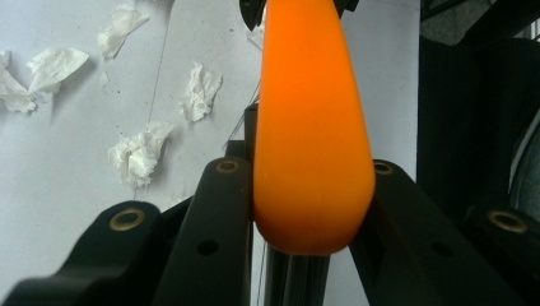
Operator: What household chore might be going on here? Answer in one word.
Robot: Cleaning
Operator: How far is point (200,114) from me, looking through this camera (cm)?
Robot: 19.7
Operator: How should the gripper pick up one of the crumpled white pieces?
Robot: Pinch it gently
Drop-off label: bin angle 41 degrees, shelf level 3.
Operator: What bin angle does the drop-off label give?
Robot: The label gives a bin angle of 41 degrees.
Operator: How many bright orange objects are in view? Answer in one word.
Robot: One
